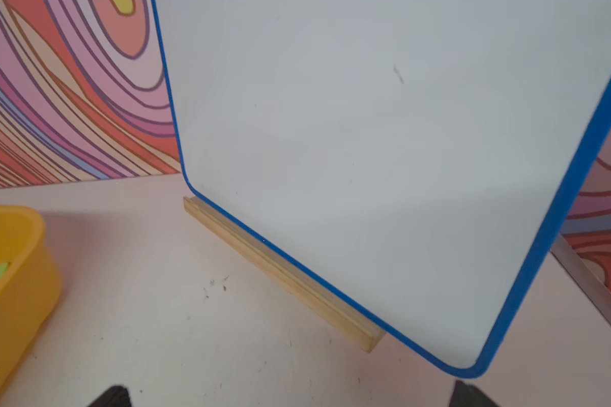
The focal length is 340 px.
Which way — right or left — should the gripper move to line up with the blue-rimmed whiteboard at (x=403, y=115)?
Right.

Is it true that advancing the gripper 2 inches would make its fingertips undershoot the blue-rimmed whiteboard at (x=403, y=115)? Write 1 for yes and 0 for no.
1

